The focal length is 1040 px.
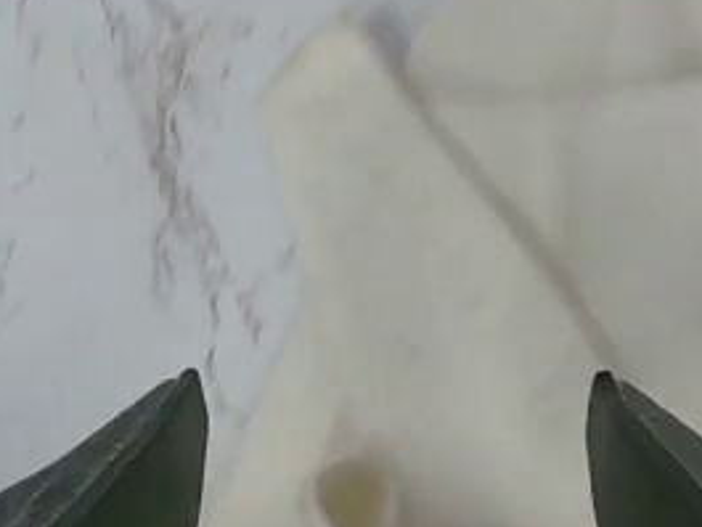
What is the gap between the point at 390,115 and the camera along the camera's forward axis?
242 mm

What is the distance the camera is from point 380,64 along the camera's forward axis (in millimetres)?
243

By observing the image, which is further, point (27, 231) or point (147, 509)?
point (27, 231)

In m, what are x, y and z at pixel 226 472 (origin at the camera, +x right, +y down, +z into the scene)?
(-0.031, 0.053, 0.262)

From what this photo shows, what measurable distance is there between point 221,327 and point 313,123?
0.056 metres

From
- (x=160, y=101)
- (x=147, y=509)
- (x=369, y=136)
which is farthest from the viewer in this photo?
(x=160, y=101)

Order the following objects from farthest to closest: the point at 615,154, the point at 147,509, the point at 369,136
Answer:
the point at 369,136 → the point at 615,154 → the point at 147,509

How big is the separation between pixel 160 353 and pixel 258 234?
0.042 meters

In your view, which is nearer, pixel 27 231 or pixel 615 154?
pixel 615 154

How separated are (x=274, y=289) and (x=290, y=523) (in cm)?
5.7

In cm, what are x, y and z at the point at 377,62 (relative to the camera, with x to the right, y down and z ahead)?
(0.6, -4.7, 24.3)

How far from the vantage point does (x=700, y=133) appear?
0.699 feet

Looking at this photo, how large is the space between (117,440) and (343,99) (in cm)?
14.2

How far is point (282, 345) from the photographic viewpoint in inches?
10.04

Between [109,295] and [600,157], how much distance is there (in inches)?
5.22

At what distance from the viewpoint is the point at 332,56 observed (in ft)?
0.811

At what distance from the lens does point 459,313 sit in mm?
236

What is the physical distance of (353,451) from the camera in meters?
0.248

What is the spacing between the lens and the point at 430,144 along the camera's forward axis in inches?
9.36

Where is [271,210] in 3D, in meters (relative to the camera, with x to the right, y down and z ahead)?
(-0.019, -0.013, 0.255)

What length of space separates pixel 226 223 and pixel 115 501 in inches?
6.44

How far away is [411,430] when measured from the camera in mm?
241
